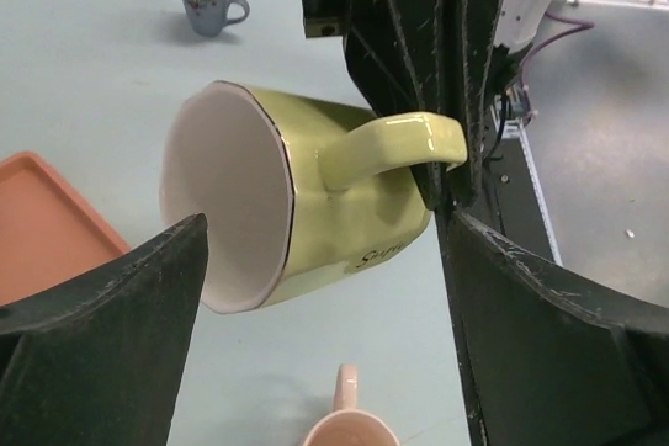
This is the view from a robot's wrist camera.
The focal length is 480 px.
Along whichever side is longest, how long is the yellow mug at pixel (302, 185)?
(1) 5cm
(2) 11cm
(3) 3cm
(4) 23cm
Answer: (2)
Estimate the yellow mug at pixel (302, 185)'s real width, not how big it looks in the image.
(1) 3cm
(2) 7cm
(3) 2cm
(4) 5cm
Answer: (2)
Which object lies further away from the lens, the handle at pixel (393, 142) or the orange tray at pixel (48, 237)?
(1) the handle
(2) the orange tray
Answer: (2)
